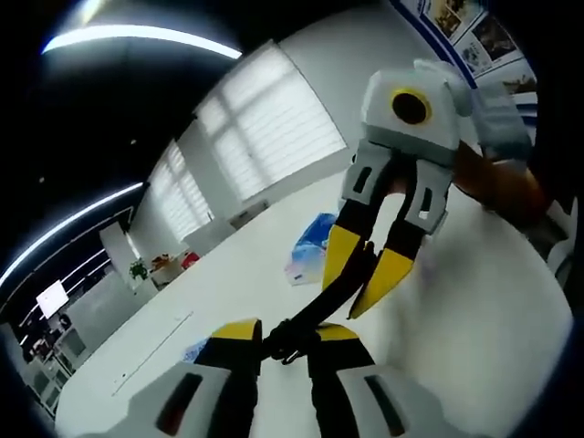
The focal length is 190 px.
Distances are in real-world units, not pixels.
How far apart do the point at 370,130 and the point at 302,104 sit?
2.274m

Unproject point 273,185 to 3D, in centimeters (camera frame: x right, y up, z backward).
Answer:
(-20.2, 61.8, -251.5)

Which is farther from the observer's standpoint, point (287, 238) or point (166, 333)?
point (287, 238)

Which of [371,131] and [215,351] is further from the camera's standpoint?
[371,131]

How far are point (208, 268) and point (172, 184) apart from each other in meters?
3.467

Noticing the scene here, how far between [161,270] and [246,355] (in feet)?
10.633

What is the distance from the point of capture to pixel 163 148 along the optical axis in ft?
9.702

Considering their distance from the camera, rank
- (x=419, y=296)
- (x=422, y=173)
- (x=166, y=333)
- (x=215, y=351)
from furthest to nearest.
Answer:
(x=166, y=333) > (x=419, y=296) > (x=422, y=173) > (x=215, y=351)

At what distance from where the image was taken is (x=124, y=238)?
4.143 metres

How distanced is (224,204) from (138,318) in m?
2.589

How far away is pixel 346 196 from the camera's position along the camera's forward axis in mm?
127

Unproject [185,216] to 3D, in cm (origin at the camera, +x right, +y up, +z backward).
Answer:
(-206.9, 31.3, -349.7)

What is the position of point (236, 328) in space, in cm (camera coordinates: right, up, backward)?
(-2.7, -5.0, -9.0)

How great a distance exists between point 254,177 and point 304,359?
2.621m

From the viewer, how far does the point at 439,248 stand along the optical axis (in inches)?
6.64

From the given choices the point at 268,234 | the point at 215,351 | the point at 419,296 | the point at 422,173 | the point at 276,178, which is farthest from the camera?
the point at 276,178

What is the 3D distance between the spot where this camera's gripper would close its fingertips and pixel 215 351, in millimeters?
63

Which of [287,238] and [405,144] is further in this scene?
[287,238]

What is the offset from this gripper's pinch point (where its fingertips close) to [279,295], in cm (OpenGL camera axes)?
(-1.0, -4.1, -14.7)

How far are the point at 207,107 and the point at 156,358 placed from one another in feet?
10.307

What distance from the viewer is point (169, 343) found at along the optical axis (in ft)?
0.886

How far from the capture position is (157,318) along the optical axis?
1.435 feet

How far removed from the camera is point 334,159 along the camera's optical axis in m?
2.075

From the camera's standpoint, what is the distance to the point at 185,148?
9.149 ft

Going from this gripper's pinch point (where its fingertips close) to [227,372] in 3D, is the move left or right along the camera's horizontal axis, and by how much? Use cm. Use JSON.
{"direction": "left", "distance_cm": 2.0}

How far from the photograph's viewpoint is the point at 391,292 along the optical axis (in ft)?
0.535

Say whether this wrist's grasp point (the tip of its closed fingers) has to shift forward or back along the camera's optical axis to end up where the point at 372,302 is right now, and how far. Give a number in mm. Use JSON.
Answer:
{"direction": "back", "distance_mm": 26}
